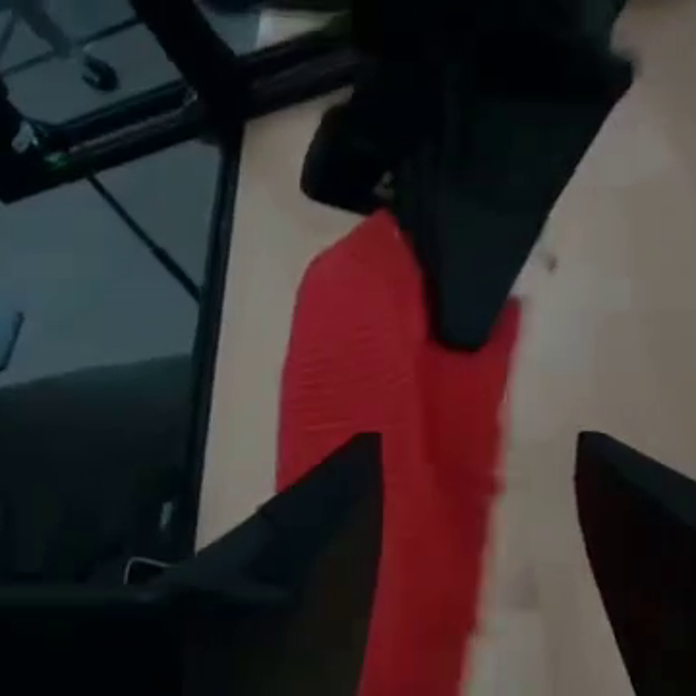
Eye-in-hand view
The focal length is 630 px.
The off-center distance of the bandage seen at column 377, row 414 from the gripper centerline is 2.0 cm to the left.
The z-distance from the camera to the bandage seen at column 377, row 414 is 14.0 cm.
